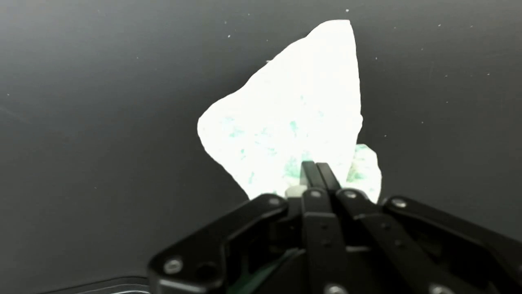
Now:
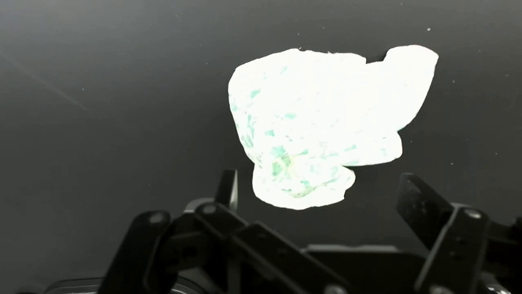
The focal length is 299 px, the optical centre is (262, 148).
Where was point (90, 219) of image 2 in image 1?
[36, 231]
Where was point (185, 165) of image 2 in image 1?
[130, 164]
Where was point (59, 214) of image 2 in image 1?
[1, 231]
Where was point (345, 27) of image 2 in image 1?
[270, 14]
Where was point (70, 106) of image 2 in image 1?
out of view
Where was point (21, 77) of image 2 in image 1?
out of view
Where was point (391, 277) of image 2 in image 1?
on the gripper
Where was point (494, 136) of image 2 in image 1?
[419, 107]
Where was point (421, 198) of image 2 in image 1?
on the gripper
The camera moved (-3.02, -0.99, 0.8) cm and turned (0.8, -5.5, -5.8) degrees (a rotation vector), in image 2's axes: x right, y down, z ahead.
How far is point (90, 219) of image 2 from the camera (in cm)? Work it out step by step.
Same point in image 1: (36, 231)
Lens distortion: small
With the camera's turn undone = (36, 231) rotated by (-0.8, 5.5, 5.8) degrees = (71, 209)
Shift in x = 71 - 90 = -19 px
Pixels from centre = 71 - 262 = -191 px
Depth = (focal length * move right - pixels from centre * move ahead) / shift = (299 * (-3.02) - (-191) * 0.8) / (-19) = (-902.98 - (-152.8)) / (-19) = -750.18 / (-19) = 39.5 cm
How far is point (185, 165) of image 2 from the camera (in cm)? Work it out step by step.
Same point in image 1: (130, 164)
Lens distortion: small
With the camera's turn undone = (130, 164) rotated by (-0.8, 5.5, 5.8) degrees = (162, 156)
Shift in x = 162 - 185 = -23 px
Pixels from centre = 162 - 262 = -100 px
Depth = (focal length * move right - pixels from centre * move ahead) / shift = (299 * (-3.02) - (-100) * 0.8) / (-23) = (-902.98 - (-80)) / (-23) = -822.98 / (-23) = 35.8 cm
